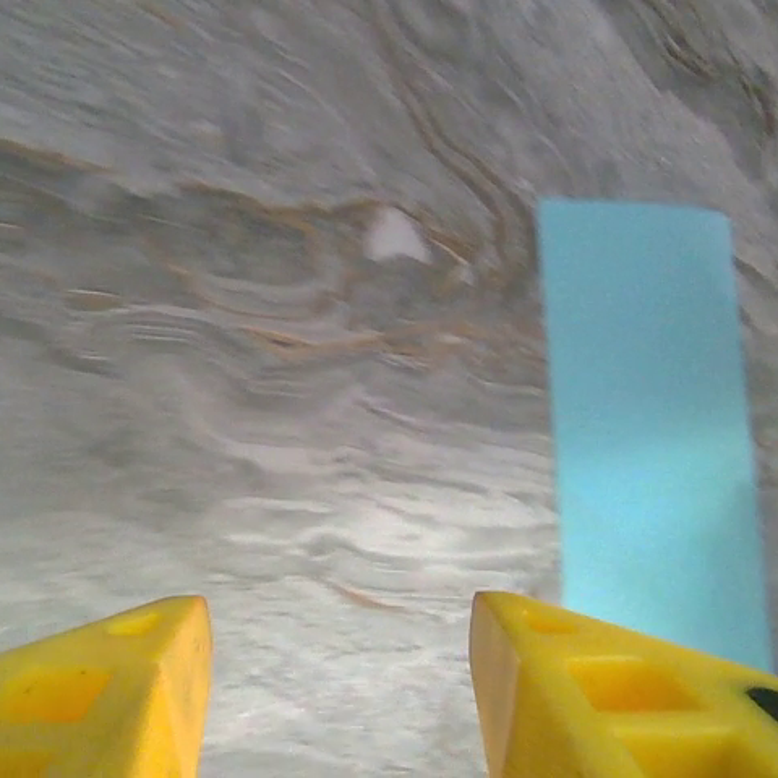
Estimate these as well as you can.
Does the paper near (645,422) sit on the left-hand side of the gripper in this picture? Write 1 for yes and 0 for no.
0

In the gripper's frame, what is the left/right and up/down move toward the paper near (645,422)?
The in-plane displacement from the gripper axis to the paper near (645,422) amounts to 0.117 m right and 0.043 m down.

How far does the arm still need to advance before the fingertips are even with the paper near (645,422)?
Depth-wise, along the approach, the paper near (645,422) lies in front of the fingers by 0.144 m.

